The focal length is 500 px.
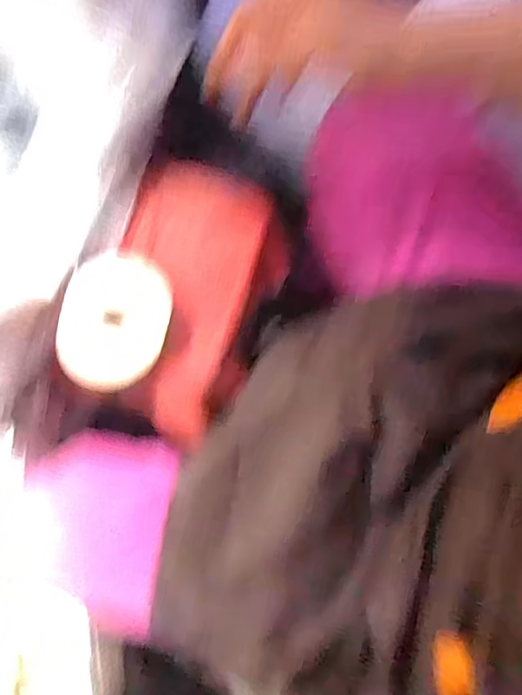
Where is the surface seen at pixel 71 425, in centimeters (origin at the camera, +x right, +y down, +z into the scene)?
(-20.8, 8.8, 52.4)

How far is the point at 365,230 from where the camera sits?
0.478 m

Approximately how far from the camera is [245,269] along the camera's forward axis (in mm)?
514

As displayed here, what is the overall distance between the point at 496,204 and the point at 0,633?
0.558m

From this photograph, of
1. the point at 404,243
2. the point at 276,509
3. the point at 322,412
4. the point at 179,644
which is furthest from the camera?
the point at 404,243

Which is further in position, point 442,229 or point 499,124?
point 442,229

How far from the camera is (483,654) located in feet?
0.996

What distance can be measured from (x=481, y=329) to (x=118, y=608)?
0.356 metres

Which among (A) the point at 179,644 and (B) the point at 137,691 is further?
(B) the point at 137,691

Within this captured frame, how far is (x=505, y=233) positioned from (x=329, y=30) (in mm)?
208

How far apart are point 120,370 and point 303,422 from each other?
170 millimetres

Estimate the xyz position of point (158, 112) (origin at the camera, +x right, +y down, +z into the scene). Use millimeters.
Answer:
(-95, -204, 488)

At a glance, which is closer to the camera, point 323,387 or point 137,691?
point 323,387

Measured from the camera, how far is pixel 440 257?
18.65 inches

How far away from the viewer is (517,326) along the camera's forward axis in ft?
1.375

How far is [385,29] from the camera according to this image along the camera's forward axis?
366mm

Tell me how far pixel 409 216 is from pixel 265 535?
292mm

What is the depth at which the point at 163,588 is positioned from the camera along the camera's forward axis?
0.342 metres

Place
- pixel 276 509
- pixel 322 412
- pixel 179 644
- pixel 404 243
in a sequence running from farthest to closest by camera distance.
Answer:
pixel 404 243 > pixel 322 412 > pixel 276 509 > pixel 179 644

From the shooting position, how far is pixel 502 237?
1.490ft

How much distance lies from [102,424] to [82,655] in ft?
0.783

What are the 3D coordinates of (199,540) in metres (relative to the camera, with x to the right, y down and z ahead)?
(-0.048, 0.151, 0.366)

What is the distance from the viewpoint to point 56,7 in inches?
17.40
